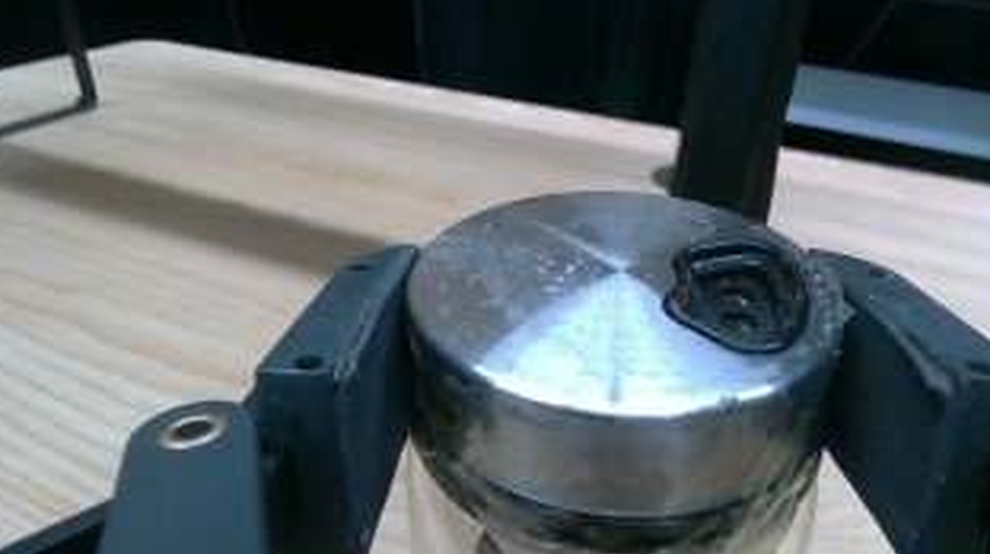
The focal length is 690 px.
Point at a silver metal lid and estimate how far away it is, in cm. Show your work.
Location: (628, 319)
Opposite edges: (418, 355), (835, 355)
Span in the image = 835 - 418 = 417 px
True span ≈ 4.2 cm
Distance from the camera = focal length · true span / span in the image = 690 · 4.2 / 417 = 6.9 cm
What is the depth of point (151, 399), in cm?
23.3
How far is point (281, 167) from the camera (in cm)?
40.9
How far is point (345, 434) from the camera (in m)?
0.067
